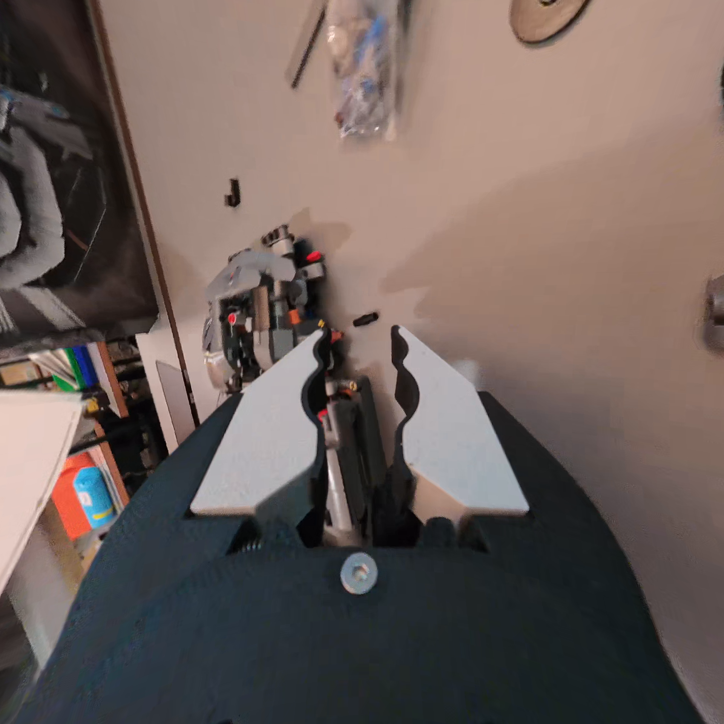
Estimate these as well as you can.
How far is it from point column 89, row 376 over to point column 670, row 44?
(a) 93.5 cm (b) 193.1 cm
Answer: (b) 193.1 cm
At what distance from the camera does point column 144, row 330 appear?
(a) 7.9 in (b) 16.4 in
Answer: (b) 16.4 in
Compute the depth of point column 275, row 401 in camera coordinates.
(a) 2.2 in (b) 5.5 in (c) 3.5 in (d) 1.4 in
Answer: (c) 3.5 in
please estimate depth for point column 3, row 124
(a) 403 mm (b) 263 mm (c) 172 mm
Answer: (b) 263 mm
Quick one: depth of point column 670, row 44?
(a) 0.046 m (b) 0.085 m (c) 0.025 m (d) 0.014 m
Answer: (b) 0.085 m
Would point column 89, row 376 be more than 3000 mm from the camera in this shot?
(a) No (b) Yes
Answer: (a) No
